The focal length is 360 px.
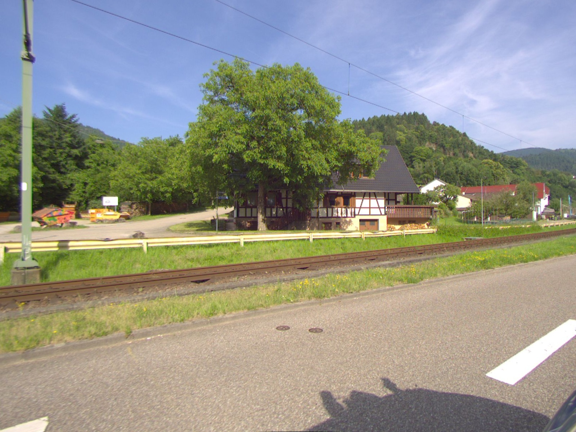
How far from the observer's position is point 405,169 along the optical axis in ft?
125

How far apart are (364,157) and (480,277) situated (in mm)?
17255

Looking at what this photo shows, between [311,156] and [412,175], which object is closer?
[311,156]

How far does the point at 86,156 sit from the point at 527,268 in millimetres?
76635

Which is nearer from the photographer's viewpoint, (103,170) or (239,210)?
(239,210)

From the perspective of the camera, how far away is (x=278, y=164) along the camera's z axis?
2226 cm

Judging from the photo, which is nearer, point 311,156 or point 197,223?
point 311,156

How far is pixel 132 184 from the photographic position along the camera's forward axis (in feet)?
152

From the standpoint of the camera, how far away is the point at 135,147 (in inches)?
1812

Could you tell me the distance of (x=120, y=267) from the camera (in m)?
11.6

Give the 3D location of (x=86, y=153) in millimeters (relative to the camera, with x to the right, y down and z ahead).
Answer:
(-38682, -11610, 69951)

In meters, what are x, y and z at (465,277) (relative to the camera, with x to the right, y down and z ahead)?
(4.42, 1.46, 8.74)

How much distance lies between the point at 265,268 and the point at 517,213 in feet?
235

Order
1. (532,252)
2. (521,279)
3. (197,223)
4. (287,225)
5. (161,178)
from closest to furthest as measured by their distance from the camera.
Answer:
(521,279), (532,252), (287,225), (197,223), (161,178)

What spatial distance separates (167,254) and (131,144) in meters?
43.5

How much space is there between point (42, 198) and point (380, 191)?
57.3 meters

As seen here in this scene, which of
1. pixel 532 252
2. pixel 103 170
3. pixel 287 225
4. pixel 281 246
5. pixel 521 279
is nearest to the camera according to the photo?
pixel 521 279

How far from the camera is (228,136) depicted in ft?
65.9

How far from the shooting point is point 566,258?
12841 mm

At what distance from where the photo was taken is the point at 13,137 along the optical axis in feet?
170

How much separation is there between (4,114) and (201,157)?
54198mm

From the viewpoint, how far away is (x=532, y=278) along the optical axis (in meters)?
8.49

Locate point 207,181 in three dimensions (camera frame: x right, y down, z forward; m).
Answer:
(-6.55, -2.71, 29.41)
